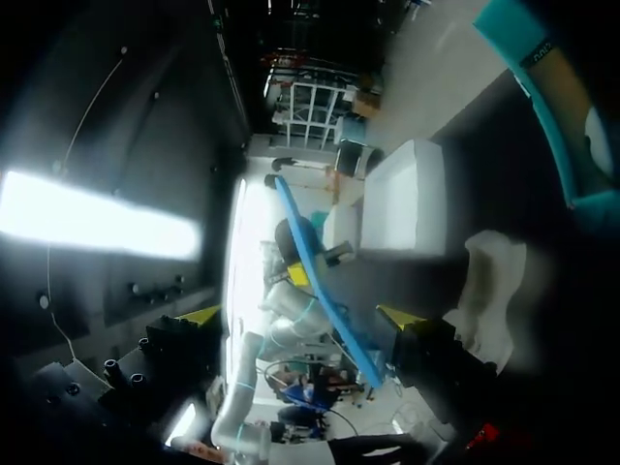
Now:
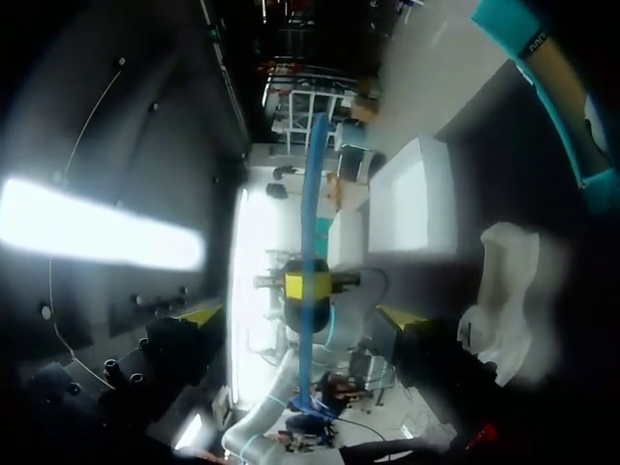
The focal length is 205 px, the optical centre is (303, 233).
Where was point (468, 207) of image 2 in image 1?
[458, 212]
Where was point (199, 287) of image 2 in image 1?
[195, 276]
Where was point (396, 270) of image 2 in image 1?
[386, 268]
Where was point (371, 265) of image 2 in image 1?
[362, 263]
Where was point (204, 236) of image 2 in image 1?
[201, 226]
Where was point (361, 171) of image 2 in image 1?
[359, 167]
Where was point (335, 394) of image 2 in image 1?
[327, 387]
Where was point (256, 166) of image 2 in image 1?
[255, 156]
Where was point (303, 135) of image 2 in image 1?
[303, 127]
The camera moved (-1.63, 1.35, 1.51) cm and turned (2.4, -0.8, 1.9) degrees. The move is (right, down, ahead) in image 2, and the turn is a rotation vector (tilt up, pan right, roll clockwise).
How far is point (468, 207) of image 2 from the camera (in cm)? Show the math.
In image 1: (458, 212)
Lens distortion: too large to triangulate
Depth by eye ≈ 35.1 cm
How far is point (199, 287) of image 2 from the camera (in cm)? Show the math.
In image 1: (195, 276)
Lens distortion: too large to triangulate
Depth by eye ≈ 425.1 cm
